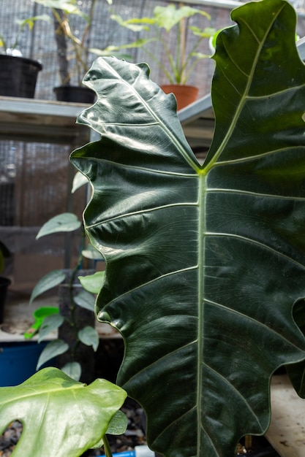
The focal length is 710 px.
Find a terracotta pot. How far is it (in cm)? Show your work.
Location: (181, 93)
Endpoints: (161, 86), (196, 98)
Apparent size = √((196 - 161)² + (98 - 86)²) = 37 px
Real size ≈ 13.4 cm
Distance = focal length × real size / apparent size = 710 × 13.4 / 37 = 257.1 cm
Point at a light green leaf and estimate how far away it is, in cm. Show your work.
Location: (175, 14)
Endpoints: (154, 17), (209, 14)
Apparent size = √((209 - 154)² + (17 - 14)²) = 55 px
Real size ≈ 18.3 cm
Distance = focal length × real size / apparent size = 710 × 18.3 / 55 = 236.2 cm
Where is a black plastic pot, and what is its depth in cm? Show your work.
Location: (74, 94)
Endpoints: (54, 91), (94, 96)
Apparent size = √((94 - 54)² + (96 - 91)²) = 40 px
Real size ≈ 15.1 cm
Distance = focal length × real size / apparent size = 710 × 15.1 / 40 = 268.0 cm
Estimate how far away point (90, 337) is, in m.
2.119
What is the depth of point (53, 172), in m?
2.910
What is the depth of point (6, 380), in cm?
232.3
